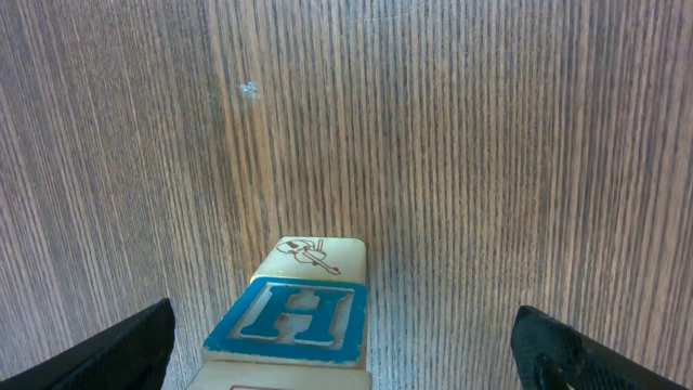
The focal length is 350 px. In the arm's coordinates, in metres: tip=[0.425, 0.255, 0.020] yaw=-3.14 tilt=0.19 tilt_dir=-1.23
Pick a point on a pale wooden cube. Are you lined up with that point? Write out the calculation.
Pale wooden cube: at (304, 258)
Going straight down, the gripper lands at: (349, 269)
Offset right in the image ≈ -0.013 m
Offset up in the image ≈ 0.012 m
Image right, in the arm's axes = (cos(yaw), sin(yaw)) = (cos(-3.14), sin(-3.14)) = (-1.000, -0.002)
Image up, in the arm's axes = (-sin(yaw), cos(yaw)) = (0.002, -1.000)
Move = offset right × image right + offset up × image up = -0.013 × (-1.000, -0.002) + 0.012 × (0.002, -1.000) = (0.013, -0.012) m
New position = tip + move = (0.425, 0.255) + (0.013, -0.012) = (0.438, 0.243) m
Length of the move = √(0.013² + (-0.012)²) = 0.018 m
Lined up (within 0.02 m)? 0.018 < 0.02, so yes
